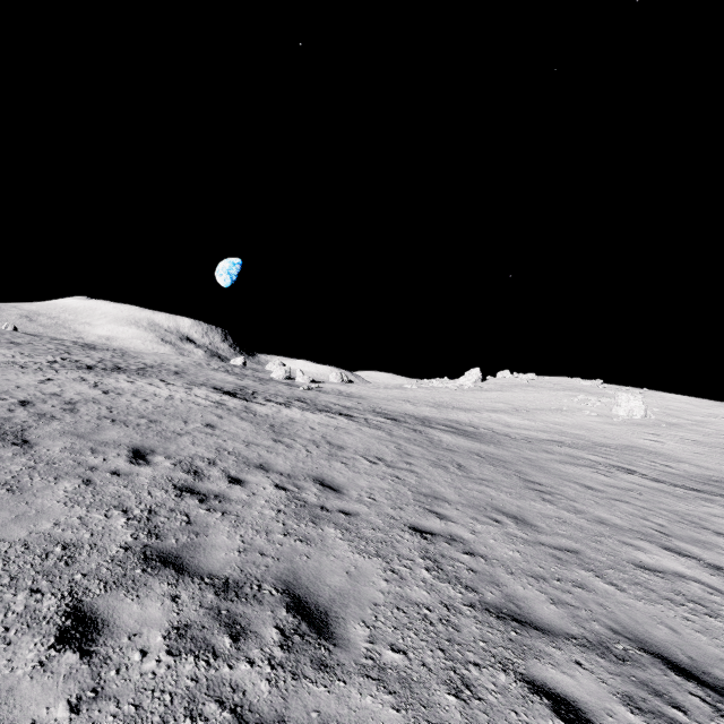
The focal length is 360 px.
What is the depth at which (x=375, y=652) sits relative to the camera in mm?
3342

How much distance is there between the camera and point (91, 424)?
9.18m

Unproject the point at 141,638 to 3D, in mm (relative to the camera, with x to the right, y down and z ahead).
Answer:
(-1825, 2294, 3002)

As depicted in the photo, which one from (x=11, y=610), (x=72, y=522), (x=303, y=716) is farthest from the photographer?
(x=72, y=522)

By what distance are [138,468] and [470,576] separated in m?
6.04

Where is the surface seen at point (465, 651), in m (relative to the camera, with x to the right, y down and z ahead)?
(1.02, 2.86, 3.58)

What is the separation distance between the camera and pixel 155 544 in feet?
14.5

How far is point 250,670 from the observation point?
2.90 metres

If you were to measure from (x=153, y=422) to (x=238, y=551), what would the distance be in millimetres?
7602

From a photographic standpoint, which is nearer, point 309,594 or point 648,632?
point 309,594

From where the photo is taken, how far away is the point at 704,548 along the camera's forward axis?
315 inches

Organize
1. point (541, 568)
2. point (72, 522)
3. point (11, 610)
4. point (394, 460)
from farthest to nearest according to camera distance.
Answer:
point (394, 460), point (541, 568), point (72, 522), point (11, 610)

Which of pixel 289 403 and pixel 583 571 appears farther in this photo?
pixel 289 403

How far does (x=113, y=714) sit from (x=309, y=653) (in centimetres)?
144

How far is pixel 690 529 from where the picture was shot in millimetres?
9141

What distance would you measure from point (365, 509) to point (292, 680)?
4031 millimetres

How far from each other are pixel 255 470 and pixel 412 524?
3615 millimetres

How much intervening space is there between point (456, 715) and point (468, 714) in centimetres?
11

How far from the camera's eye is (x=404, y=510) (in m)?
7.16

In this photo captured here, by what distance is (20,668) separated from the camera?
255 cm

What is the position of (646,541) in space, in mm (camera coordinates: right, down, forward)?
(6162, 3883, 7840)

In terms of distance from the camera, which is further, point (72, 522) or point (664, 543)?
point (664, 543)

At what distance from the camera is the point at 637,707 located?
3264 mm
